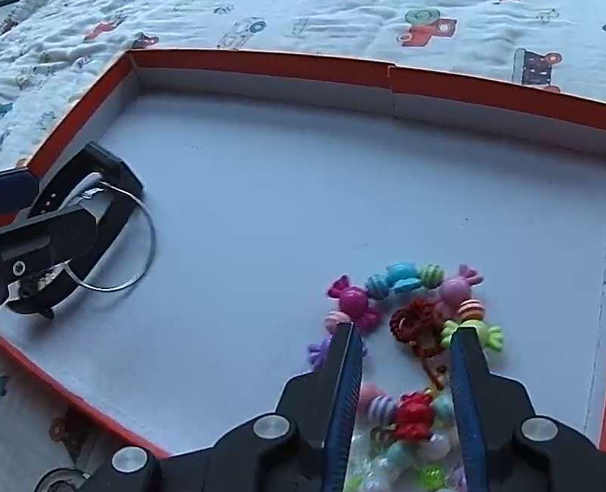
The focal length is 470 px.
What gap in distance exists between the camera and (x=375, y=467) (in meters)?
0.133

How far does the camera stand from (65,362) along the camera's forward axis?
19.6 cm

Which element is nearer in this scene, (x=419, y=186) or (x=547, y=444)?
(x=547, y=444)

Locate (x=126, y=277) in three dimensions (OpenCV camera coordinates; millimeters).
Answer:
(-85, 16, 213)

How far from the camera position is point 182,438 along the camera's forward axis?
0.166 meters

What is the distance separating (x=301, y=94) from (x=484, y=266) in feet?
0.448

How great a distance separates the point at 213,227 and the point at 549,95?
16.4cm

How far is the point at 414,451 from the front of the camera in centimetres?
13.2

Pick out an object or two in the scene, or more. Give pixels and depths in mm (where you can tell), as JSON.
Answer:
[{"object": "orange-rimmed tray", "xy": [263, 65], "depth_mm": 245}, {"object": "colourful bead bracelet", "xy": [401, 283]}]

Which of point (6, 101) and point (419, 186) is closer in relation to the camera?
point (419, 186)

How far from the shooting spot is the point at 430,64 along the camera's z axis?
9.72 inches

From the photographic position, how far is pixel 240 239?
0.209 metres

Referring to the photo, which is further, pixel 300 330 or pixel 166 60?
pixel 166 60

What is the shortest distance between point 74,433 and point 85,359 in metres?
0.034

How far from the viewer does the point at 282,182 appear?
0.726 feet

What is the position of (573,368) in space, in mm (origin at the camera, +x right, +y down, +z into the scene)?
(93, 46, 142)

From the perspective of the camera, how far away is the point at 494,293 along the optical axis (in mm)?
166

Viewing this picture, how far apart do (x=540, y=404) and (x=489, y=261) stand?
0.199 ft
